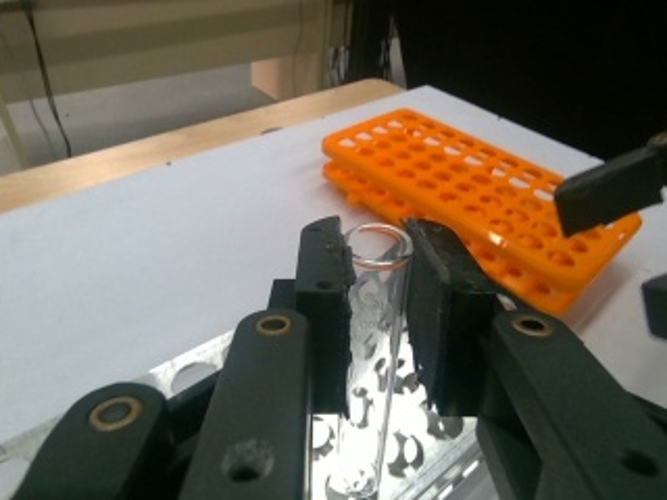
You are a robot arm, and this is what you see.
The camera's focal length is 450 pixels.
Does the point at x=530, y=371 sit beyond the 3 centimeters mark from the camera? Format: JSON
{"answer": true}
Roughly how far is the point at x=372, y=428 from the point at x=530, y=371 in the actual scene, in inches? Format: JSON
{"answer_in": 2.2}
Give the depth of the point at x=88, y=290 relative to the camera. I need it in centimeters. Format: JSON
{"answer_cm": 31.5}
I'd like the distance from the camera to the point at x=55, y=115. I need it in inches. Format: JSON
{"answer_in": 53.8}
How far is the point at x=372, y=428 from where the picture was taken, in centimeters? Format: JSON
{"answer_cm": 10.7}
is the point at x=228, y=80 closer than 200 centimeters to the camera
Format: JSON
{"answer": false}
